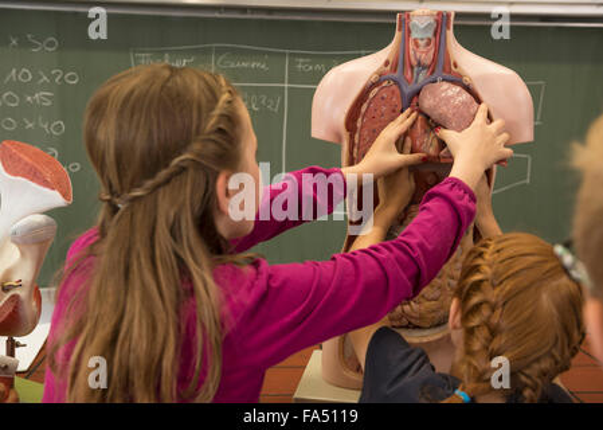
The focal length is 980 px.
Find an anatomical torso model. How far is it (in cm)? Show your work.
Pixel: (438, 104)
Endpoints: (357, 386), (435, 12)
Span in the image = √((435 - 357)² + (386 - 12)²) = 382 px
Physical span ≈ 82.2 cm
Depth = focal length · physical span / span in the image = 980 · 82.2 / 382 = 210.9 cm
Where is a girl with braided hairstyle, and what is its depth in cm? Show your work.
Pixel: (196, 246)
Endpoints: (59, 290), (511, 153)
Span in the image = √((511 - 59)² + (290 - 153)²) = 472 px
Physical span ≈ 73.0 cm
Depth = focal length · physical span / span in the image = 980 · 73.0 / 472 = 151.6 cm
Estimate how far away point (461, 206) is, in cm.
168.5
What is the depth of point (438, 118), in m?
2.066
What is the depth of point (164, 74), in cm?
153.1
